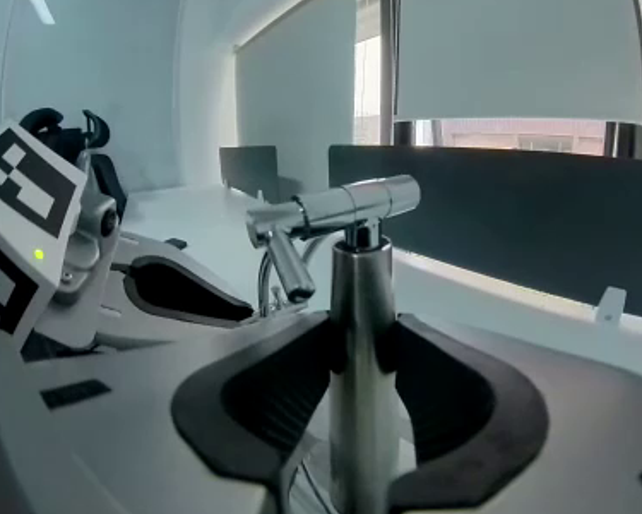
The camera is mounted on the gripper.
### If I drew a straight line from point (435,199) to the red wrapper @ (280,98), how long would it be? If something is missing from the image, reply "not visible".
not visible

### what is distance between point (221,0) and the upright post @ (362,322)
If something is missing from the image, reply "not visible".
226.4 cm

